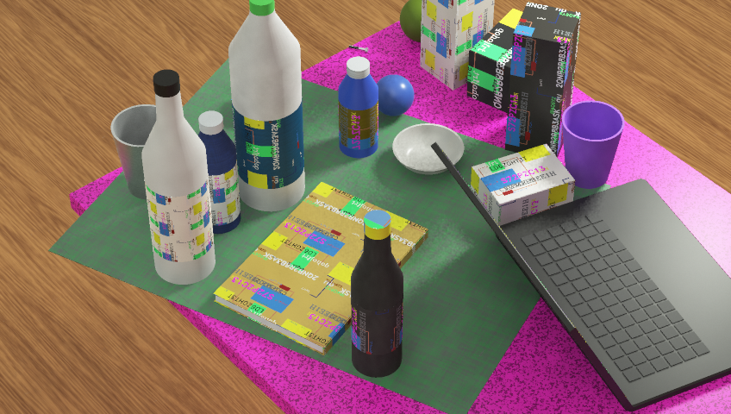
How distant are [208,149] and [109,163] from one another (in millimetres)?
1262

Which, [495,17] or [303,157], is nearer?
[303,157]

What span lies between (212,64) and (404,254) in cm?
149.2

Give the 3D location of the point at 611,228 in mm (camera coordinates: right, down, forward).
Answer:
(313, 27, 2228)

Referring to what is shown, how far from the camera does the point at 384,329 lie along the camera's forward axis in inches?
79.06

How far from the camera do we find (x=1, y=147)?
3.409 metres

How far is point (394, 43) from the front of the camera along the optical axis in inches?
99.25

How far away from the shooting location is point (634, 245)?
7.237 ft

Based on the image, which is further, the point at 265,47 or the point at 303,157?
the point at 303,157

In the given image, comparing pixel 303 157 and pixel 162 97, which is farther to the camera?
pixel 303 157

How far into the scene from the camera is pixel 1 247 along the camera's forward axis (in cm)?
321.0

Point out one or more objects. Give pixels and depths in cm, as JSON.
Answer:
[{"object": "bottle", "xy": [377, 302], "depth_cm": 197.4}]

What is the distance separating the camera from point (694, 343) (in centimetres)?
208.6

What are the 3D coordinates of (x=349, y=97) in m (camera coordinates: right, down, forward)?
(-0.021, -0.142, 2.276)

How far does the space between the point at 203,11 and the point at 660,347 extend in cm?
187.6

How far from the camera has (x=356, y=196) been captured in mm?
2289

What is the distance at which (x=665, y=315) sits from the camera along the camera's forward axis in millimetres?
2118

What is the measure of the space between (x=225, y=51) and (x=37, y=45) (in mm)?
393
